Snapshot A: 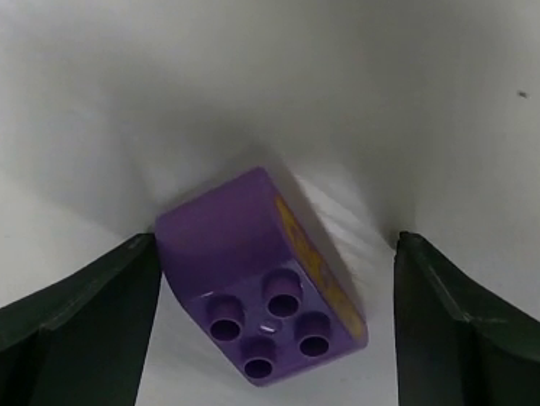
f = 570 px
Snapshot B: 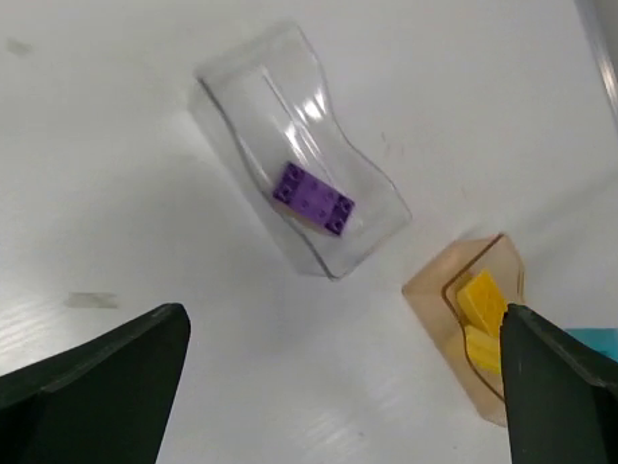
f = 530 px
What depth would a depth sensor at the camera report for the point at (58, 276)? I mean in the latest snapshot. roughly 340 mm
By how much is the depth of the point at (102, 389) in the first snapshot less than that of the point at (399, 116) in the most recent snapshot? 339 mm
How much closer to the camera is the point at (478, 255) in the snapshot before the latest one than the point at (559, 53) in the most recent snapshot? 361 mm
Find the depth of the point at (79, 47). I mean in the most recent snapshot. roughly 353 mm
